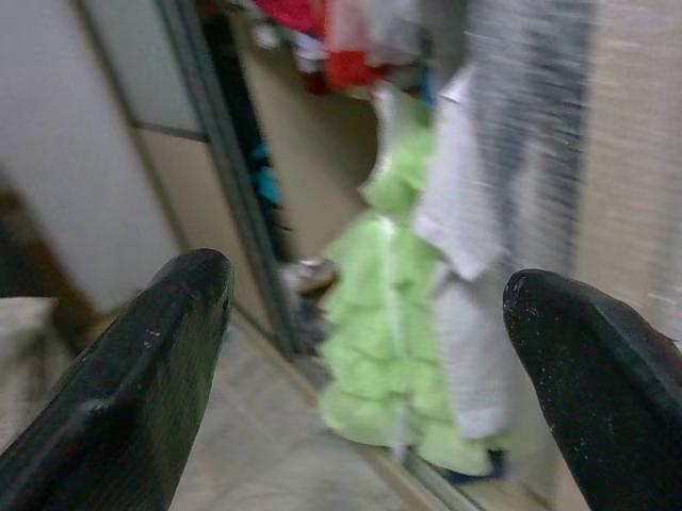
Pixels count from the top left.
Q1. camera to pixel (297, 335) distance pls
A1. 1109 mm

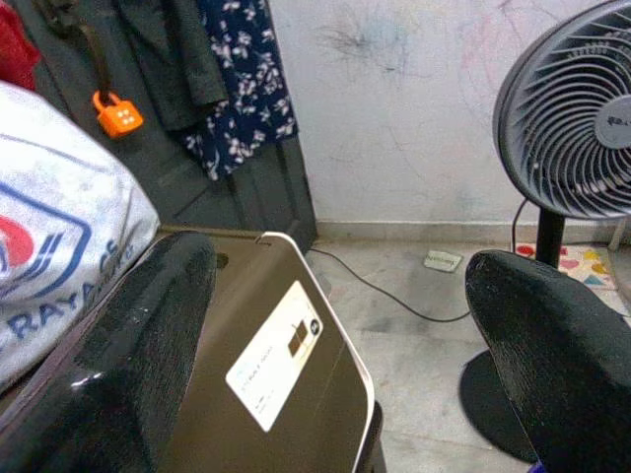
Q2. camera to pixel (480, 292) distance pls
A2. 97 mm

